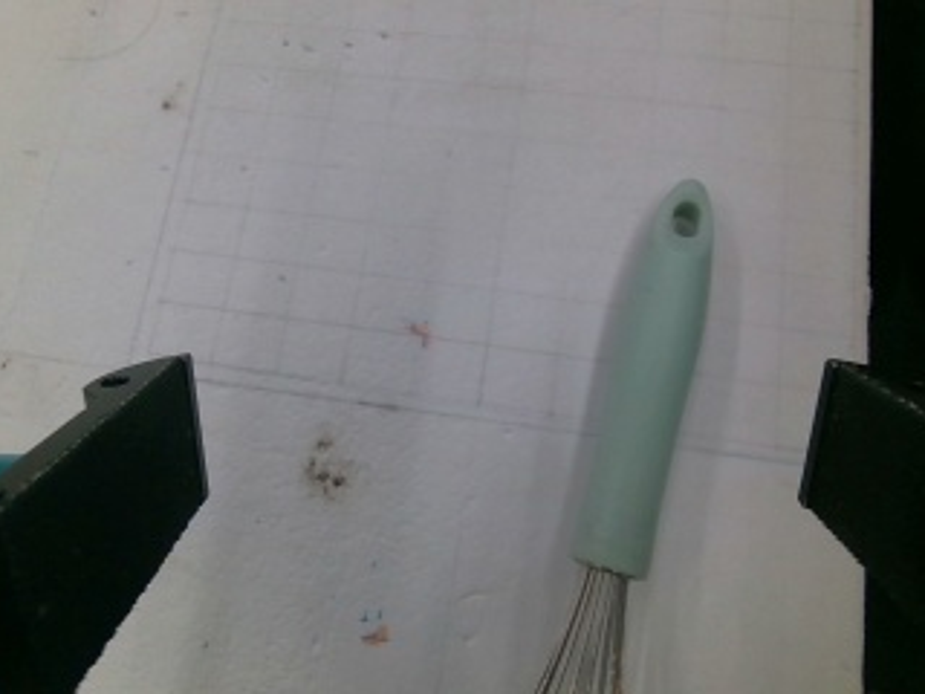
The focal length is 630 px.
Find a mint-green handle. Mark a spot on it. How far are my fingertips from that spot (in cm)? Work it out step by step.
Where the fingertips would meet: at (496, 382), depth: about 11.2 cm
Mint-green handle: at (663, 310), depth: about 19.3 cm
Forward = object depth - fingertip depth = 19.3 - 11.2 = 8.1 cm
Right of the fingertips: about 5.9 cm
Down from the fingertips: about -1.7 cm
Distance = sqrt(forward^2 + right^2 + down^2) = sqrt(8.1^2 + 5.9^2 + (-1.7)^2) = 10.2 cm
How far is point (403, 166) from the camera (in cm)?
22.8
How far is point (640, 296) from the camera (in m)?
0.197
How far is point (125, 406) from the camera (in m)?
0.079
